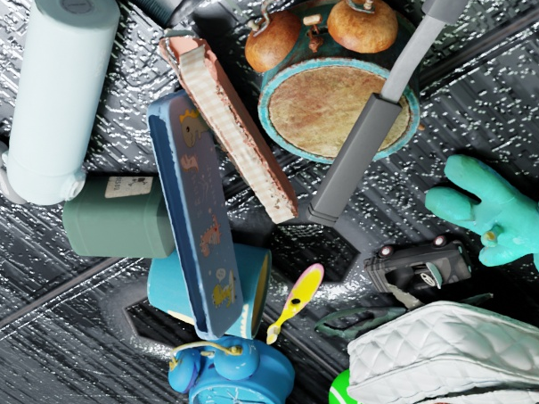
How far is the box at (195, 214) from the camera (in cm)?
67.2
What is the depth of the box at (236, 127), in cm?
64.3
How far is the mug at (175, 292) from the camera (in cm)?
78.3
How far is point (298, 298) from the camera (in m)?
0.810
